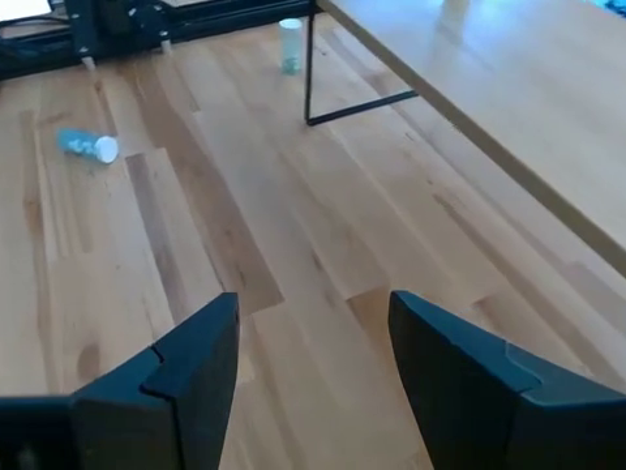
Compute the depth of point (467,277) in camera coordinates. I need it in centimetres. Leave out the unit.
36.6
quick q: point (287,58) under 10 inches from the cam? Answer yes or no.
no
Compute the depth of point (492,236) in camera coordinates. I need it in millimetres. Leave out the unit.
396
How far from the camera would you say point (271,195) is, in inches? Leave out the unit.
16.3
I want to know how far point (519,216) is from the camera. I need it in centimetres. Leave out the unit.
41.4
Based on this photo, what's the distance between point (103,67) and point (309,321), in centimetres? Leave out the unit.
46.3
